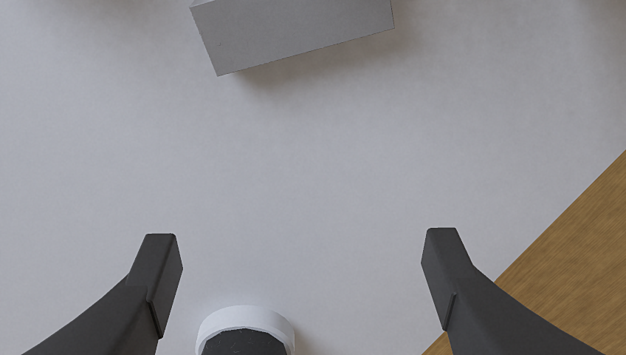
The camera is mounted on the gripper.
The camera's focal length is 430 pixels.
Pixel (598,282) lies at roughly 176.9 centimeters from the camera.
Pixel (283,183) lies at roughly 31.3 centimeters from the camera.
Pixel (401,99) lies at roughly 27.9 centimeters from the camera.
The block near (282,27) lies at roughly 23.1 centimeters from the camera.
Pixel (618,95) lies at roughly 28.3 centimeters from the camera.
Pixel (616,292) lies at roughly 180.6 centimeters from the camera.
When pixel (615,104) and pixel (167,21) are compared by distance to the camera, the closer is pixel (167,21).
